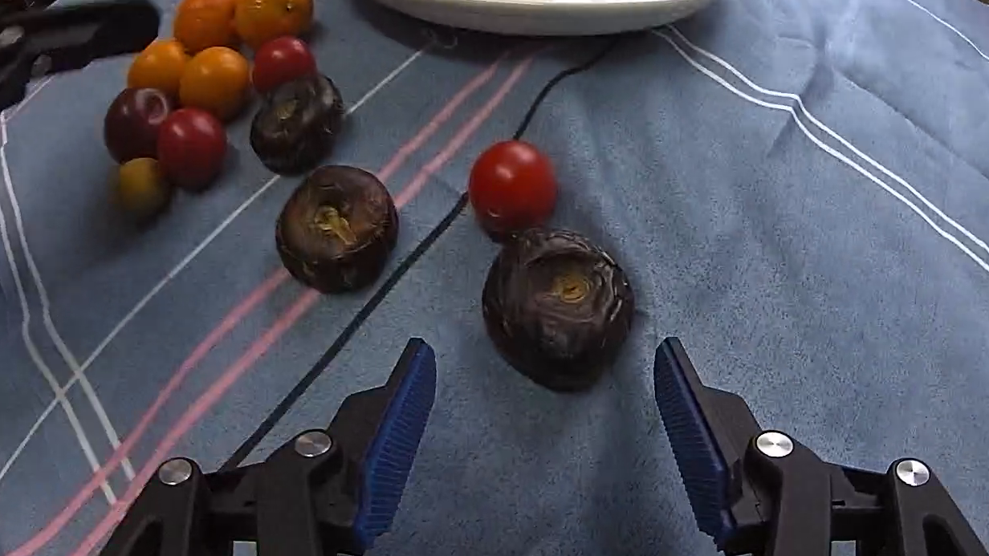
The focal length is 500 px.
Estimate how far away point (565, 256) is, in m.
0.141
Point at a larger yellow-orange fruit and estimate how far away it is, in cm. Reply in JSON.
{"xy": [206, 16], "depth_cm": 19.0}
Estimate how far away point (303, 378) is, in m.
0.132
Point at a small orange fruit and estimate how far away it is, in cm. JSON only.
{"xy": [215, 77], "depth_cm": 17.5}
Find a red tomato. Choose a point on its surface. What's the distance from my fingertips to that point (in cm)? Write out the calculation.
Where the fingertips would meet: pixel (550, 359), depth ≈ 12.9 cm
Red tomato: pixel (514, 182), depth ≈ 15.2 cm
Forward = object depth - fingertip depth = 15.2 - 12.9 = 2.3 cm
Right of the fingertips ≈ -1.1 cm
Down from the fingertips ≈ -4.9 cm
Total distance = √(forward² + right² + down²) = √(2.3² + (-1.1)² + (-4.9)²) = 5.5 cm
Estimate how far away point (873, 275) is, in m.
0.167
